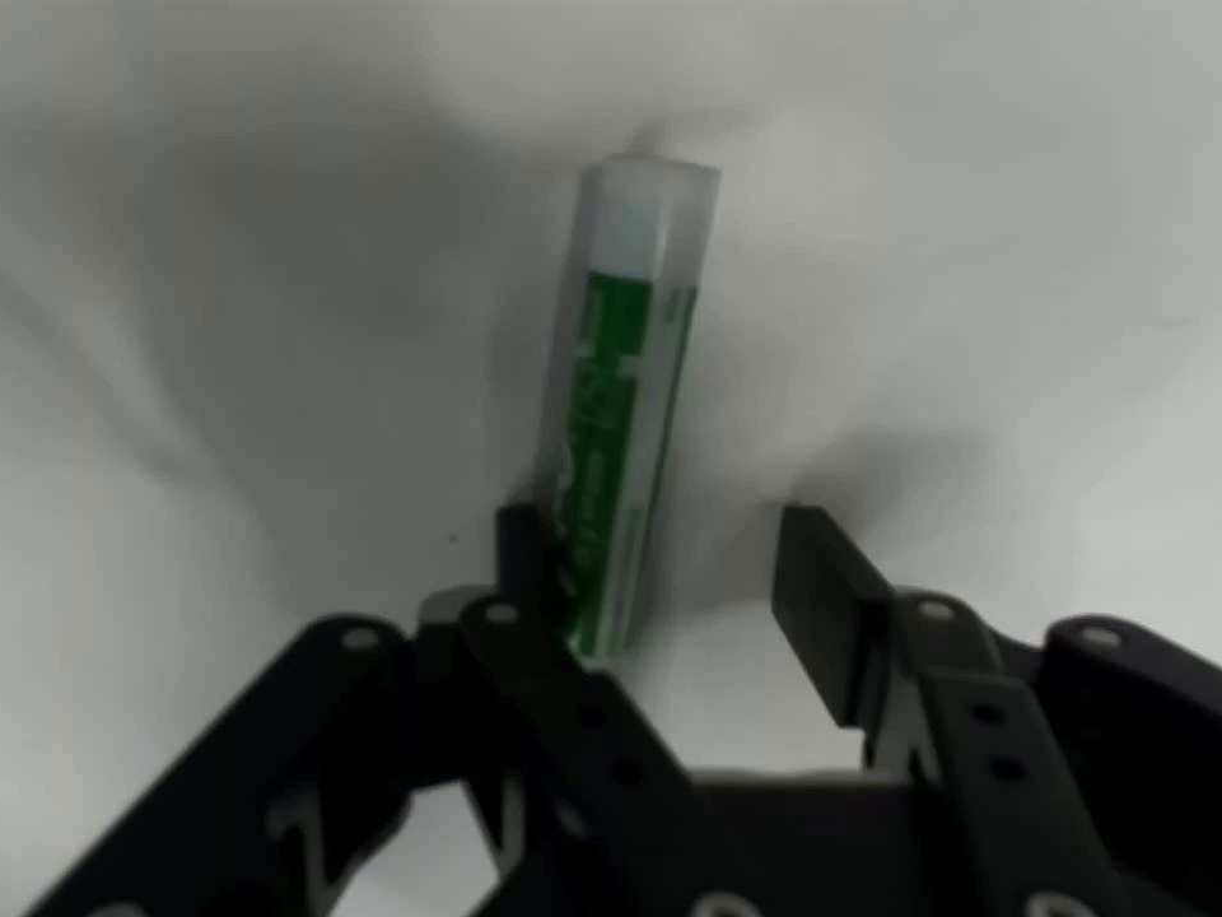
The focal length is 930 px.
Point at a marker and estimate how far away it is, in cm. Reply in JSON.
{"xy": [620, 420], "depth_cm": 13.7}
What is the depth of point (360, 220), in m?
0.142
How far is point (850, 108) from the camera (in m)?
0.137
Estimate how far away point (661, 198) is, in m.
0.126
